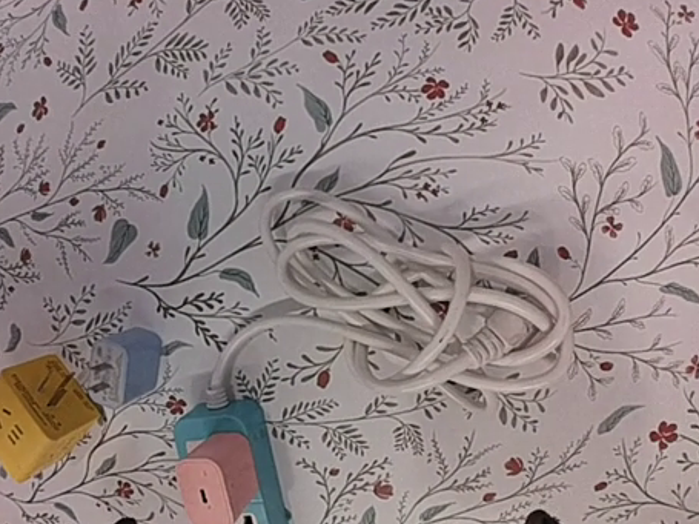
Measured from the camera, the yellow cube adapter at <31, 417> is 27.4 cm away.
The actual distance between the pink plug at <215, 474> and the small pale blue plug at <131, 363> is close to 8.9 cm.
Ranking the small pale blue plug at <131, 363> and the pink plug at <215, 474> by depth, the farther comes out as the small pale blue plug.
The surface at <622, 477> is at a depth of 27.7 cm.
Of the surface at <558, 340> and the surface at <602, 65>, the one sitting further away is the surface at <602, 65>.
The surface at <377, 255> lies at roughly 24.5 cm from the camera.
The depth at the surface at <386, 490> is 30.2 cm.
The distance from the camera to the surface at <329, 103> is 29.5 cm.
